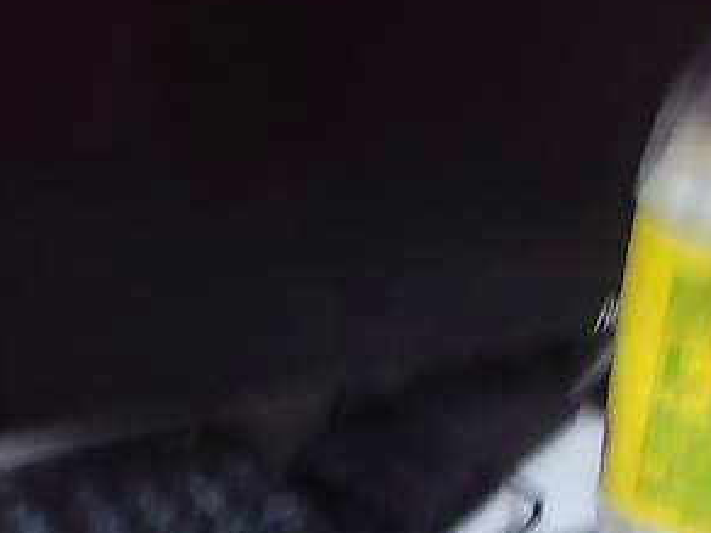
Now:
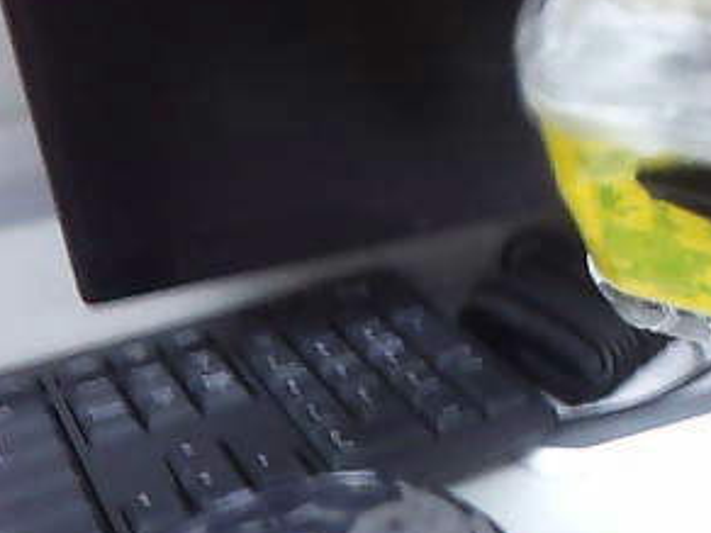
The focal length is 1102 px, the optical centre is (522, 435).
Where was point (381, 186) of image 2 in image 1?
[210, 356]
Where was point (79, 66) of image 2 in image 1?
out of view
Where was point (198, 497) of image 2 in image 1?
out of view
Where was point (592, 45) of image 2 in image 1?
moved
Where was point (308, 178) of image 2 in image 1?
[138, 348]
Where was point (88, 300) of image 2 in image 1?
out of view
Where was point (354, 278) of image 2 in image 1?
[182, 432]
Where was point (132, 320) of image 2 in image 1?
out of view
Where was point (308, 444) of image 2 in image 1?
out of view
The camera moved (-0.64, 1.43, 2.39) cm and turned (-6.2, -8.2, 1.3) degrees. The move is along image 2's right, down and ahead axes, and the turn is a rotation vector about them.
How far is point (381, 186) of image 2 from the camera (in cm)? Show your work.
In image 1: (210, 356)
Lens distortion: small
Without the rotation = (210, 356) rotated by (6.2, 8.2, -1.3) degrees = (369, 244)
Shift in y = 244 − 186 = 58 px
Pixels from centre = 244 − 435 = -191 px
Depth = (focal length × move down − pixels from centre × move ahead) ÷ shift = (1102 × 1.43 − (-191) × 2.39) ÷ 58 = (1575.86 − (-456.49)) ÷ 58 = 2032.35 ÷ 58 = 35.0 cm
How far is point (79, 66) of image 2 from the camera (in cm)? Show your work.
In image 1: out of view, so can't triangulate
Estimated depth ≈ 29.3 cm
